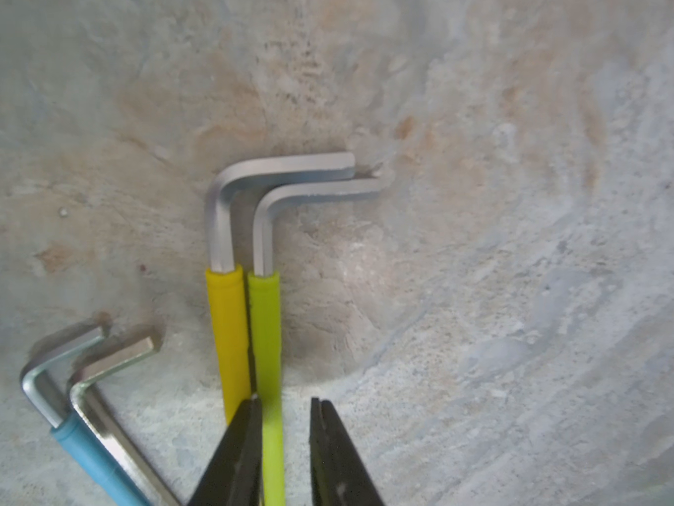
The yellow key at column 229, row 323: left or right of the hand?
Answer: The yellow key at column 229, row 323 lies to the gripper's left.
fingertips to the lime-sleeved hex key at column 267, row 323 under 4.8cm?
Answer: Yes
